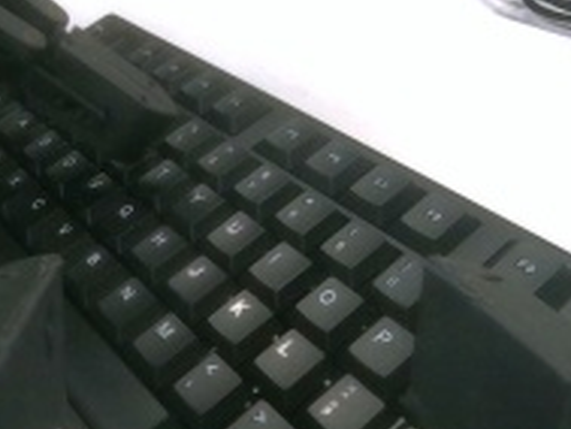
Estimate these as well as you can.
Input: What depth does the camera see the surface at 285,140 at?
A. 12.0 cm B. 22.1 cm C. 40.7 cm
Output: B
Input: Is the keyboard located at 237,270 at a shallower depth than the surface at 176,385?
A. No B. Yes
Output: A
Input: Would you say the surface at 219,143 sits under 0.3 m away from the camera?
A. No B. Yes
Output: B
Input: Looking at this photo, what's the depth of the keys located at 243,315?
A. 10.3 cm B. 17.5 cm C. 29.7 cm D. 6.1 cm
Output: B
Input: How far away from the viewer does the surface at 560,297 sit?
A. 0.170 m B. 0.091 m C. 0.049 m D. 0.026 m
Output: A
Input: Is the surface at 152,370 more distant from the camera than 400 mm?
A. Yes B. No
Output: B
